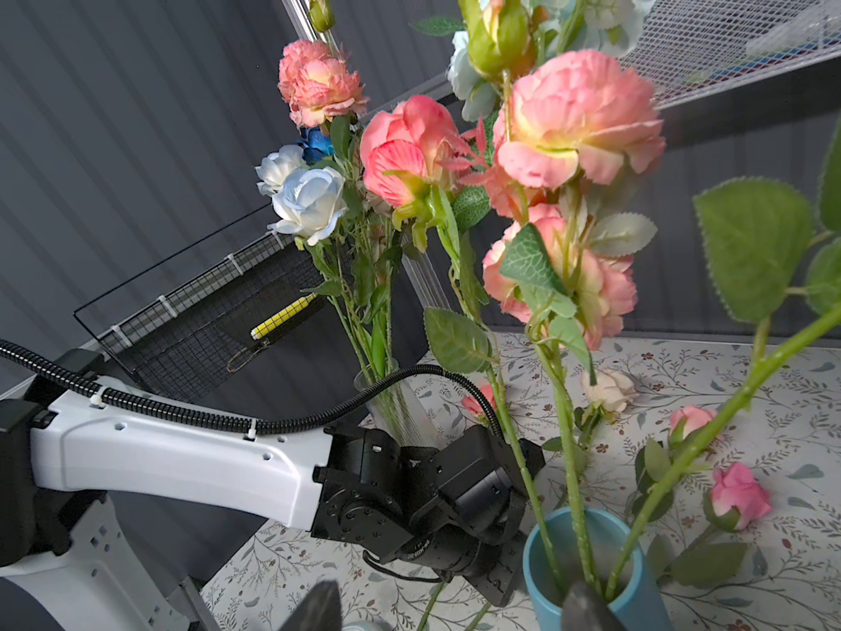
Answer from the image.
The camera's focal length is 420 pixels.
Prompt: To push the bright pink rose seen at 584,118 away from the flower seen at 310,206, which side of the bright pink rose seen at 584,118 does my hand go on, right or left, from the camera's view?
Response: left

Prompt: From the camera's viewpoint, would 'go left of the bright pink rose seen at 584,118' be a good hint for finding the green leaf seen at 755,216?
Response: no

Prompt: Moving from the flower seen at 310,206 to the blue vase, does the horizontal pixel coordinate increase?
Response: yes

Prompt: Scanning this photo from top to bottom, which do you reach first, the green leaf or the blue vase?
Response: the green leaf

Prompt: Cutting the print down the middle and keeping only the right piece, would you still have most of the blue vase?
Response: yes

Prompt: Compared with the flower seen at 310,206, does the green leaf need the focus ring turned more toward minimum focus?
Response: yes

